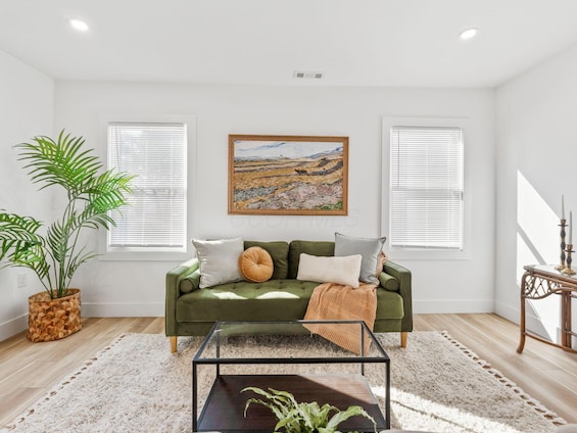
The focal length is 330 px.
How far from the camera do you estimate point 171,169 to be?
11.7 ft

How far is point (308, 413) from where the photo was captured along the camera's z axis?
3.28ft

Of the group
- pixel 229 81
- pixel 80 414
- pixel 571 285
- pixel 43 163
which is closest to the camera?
pixel 80 414

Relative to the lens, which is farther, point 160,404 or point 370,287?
point 370,287

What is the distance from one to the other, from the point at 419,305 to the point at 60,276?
3.62m

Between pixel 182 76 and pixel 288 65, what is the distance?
114 centimetres

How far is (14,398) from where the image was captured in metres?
2.02

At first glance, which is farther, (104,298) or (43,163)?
(104,298)

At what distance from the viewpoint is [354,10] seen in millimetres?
2276

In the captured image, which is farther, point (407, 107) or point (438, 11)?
point (407, 107)

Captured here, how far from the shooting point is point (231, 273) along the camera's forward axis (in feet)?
9.83

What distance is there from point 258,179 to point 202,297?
1473mm

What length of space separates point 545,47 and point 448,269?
7.39ft

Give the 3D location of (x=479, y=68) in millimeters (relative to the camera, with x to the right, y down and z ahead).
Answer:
(1865, -1439, 3160)

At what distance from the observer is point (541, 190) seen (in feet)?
9.86

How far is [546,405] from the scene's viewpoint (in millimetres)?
1900

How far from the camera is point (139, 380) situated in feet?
7.28

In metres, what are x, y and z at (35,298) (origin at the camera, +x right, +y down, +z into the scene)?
(-2.27, 0.74, 2.97)

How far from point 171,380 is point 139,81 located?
9.88 ft

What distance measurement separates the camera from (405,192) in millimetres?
3646

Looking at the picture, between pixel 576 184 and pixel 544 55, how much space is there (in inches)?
46.9

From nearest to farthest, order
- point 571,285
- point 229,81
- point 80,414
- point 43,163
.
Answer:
point 80,414, point 571,285, point 43,163, point 229,81

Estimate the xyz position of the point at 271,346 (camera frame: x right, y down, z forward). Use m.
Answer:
(-0.14, 1.09, 2.74)
